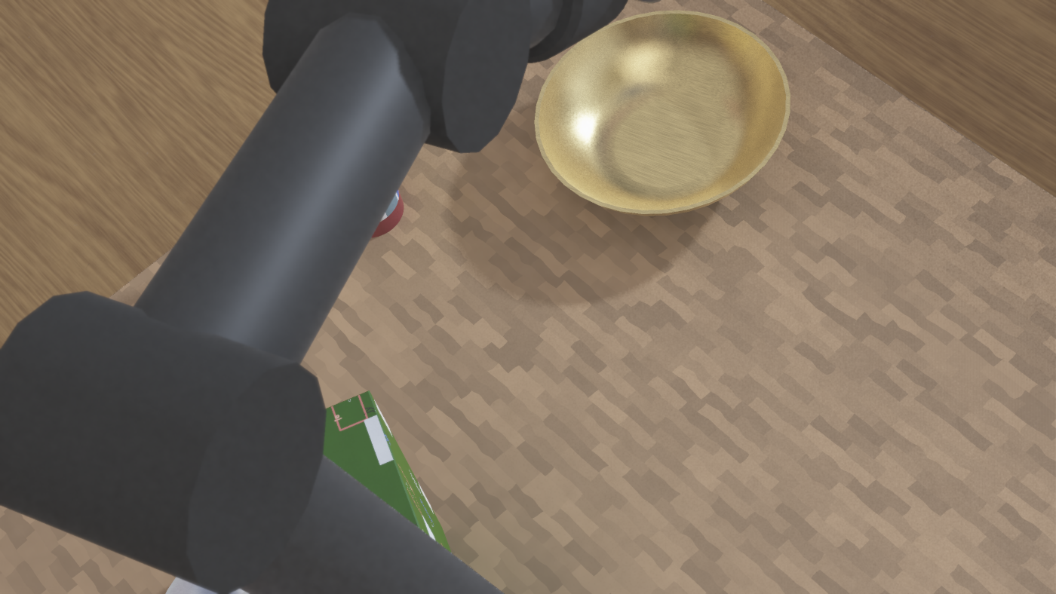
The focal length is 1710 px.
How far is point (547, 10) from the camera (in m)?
0.660
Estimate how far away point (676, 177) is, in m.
1.183
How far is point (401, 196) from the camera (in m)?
1.222
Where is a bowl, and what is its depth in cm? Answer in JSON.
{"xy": [662, 112], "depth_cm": 121.5}
